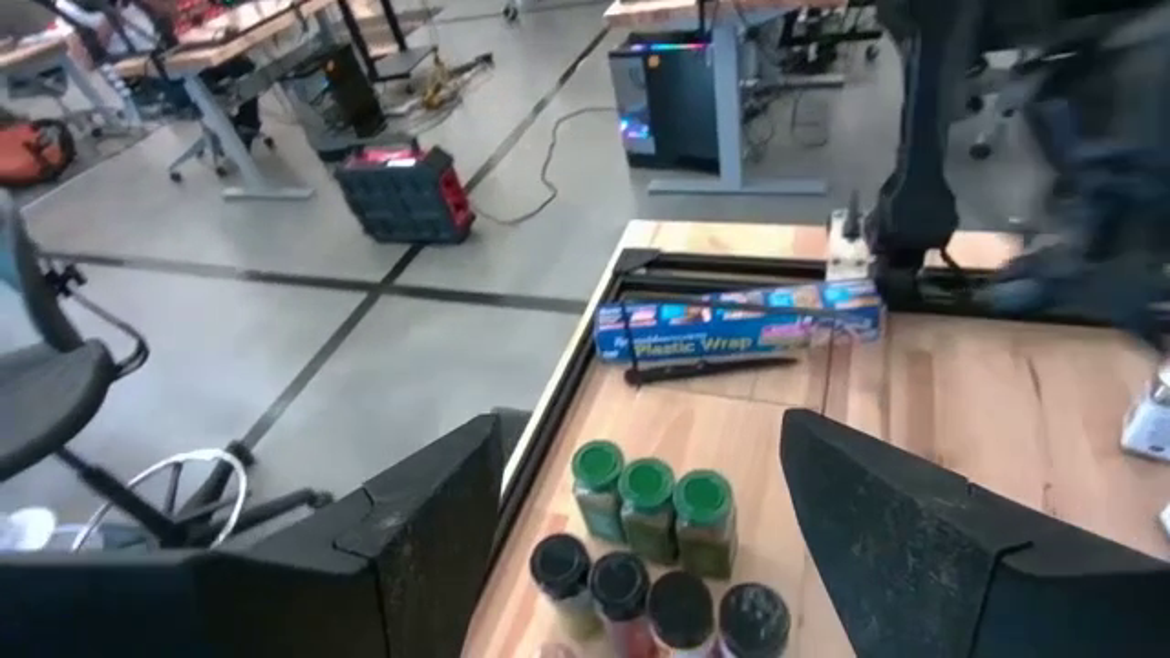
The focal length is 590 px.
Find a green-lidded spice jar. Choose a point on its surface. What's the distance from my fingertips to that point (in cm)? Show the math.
Where the fingertips would meet: pixel (643, 437), depth ≈ 11.0 cm
Green-lidded spice jar: pixel (648, 476), depth ≈ 47.0 cm
Forward = object depth - fingertip depth = 47.0 - 11.0 = 36.0 cm
Right of the fingertips ≈ 3.7 cm
Down from the fingertips ≈ 9.4 cm
Straight-line distance = √(forward² + right² + down²) = √(36.0² + 3.7² + 9.4²) = 37.4 cm
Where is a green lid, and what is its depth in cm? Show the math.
Position in the image: (704, 490)
Edge pixels: (675, 497), (732, 497)
Size in the image = 732 - 675 = 57 px
Actual size ≈ 4.2 cm
Depth = focal length · actual size / size in the image = 590 · 4.2 / 57 = 43.5 cm
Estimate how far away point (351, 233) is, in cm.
290.5
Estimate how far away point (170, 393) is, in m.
2.228
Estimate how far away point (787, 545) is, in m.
0.515
